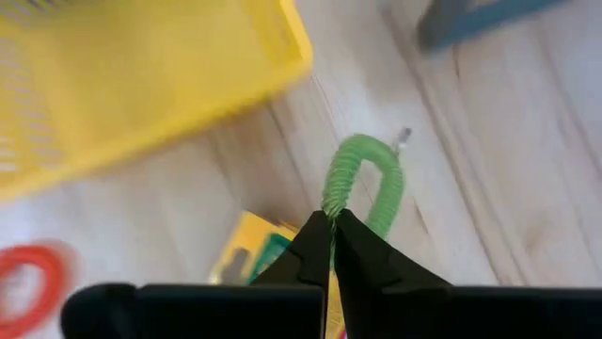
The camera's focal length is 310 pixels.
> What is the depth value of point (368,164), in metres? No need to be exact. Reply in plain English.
The depth of point (368,164) is 0.17 metres.
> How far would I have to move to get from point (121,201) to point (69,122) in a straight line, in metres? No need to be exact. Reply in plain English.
A string stretched from point (121,201) to point (69,122) would measure 0.05 metres.
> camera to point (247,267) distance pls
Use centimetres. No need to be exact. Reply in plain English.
Point (247,267) lies at roughly 16 centimetres from the camera.
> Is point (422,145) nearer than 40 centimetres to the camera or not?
yes
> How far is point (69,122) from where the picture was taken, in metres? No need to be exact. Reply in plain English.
The camera is separated from point (69,122) by 0.17 metres.
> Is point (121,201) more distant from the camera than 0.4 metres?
no
